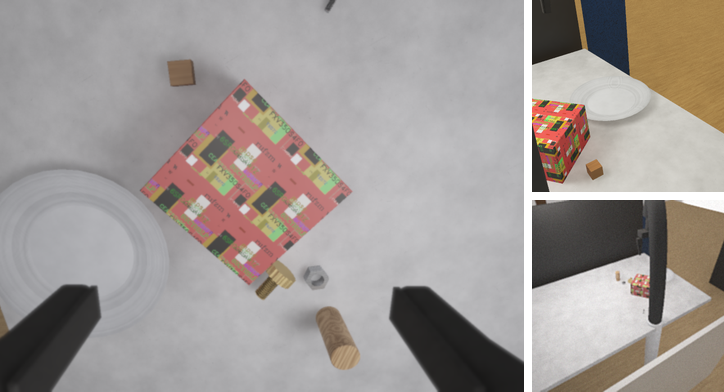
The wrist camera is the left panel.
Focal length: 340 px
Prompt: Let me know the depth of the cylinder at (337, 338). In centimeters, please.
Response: 38.9 centimeters.

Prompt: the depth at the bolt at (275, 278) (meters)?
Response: 0.389 meters.

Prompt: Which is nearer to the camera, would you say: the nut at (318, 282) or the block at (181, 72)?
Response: The block.

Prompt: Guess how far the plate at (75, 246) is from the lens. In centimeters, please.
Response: 39.3 centimeters.

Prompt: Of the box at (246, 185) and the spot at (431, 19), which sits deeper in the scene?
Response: The spot at (431, 19).

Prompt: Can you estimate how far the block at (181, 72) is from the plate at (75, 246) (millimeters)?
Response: 241 millimeters.

